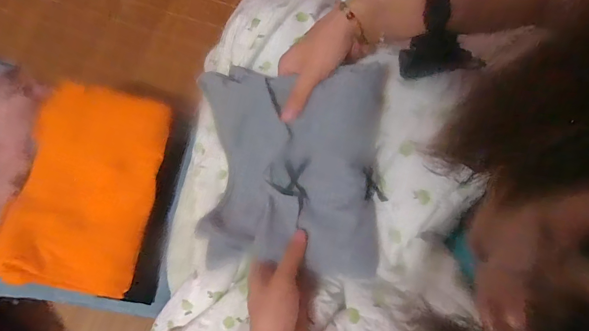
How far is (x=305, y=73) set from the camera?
339 millimetres

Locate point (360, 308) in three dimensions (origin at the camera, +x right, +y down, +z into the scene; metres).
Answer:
(0.071, 0.153, 0.354)

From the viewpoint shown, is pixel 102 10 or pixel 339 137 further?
pixel 102 10

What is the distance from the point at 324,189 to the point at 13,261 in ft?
1.325

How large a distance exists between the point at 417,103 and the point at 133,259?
1.441 feet

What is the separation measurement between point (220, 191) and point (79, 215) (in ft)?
0.648

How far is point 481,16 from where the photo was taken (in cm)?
35.4

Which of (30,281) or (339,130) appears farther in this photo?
(30,281)

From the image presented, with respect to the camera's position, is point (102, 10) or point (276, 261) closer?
point (276, 261)

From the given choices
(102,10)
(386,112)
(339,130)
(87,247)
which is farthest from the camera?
(102,10)

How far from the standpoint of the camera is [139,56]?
2.056 ft

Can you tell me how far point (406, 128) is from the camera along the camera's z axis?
39.9 centimetres

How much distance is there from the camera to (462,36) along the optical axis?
364 millimetres

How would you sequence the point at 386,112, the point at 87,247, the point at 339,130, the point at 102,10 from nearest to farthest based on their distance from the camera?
the point at 339,130
the point at 386,112
the point at 87,247
the point at 102,10

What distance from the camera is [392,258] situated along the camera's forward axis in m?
0.380

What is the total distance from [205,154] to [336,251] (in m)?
0.248

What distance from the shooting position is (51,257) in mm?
436

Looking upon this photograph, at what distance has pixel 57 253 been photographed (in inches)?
17.33

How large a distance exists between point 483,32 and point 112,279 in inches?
22.02

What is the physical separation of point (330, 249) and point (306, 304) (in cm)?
6.7

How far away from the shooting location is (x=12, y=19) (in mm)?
645

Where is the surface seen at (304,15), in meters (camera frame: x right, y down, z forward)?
(0.012, -0.183, 0.403)

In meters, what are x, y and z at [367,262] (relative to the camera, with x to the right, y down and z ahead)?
(0.083, 0.110, 0.373)
